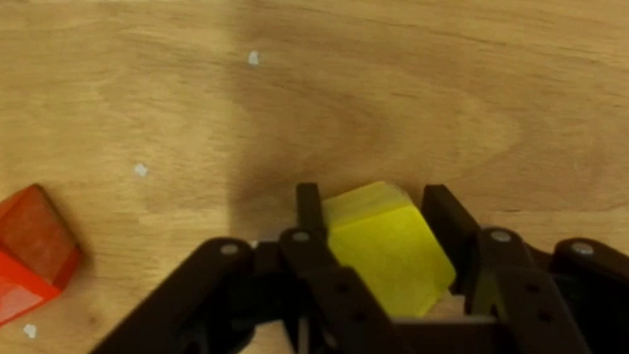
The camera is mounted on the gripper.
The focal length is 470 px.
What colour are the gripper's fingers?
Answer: The gripper's fingers are black.
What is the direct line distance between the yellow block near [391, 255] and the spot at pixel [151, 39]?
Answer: 0.108 meters.
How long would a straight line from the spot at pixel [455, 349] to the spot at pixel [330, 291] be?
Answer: 0.026 meters.
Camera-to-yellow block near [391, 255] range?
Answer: 0.137 meters.
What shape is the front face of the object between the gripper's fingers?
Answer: It is a flat face with several straight sides, roughly a hexagon.
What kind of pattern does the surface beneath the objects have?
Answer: It has a wood grain pattern.
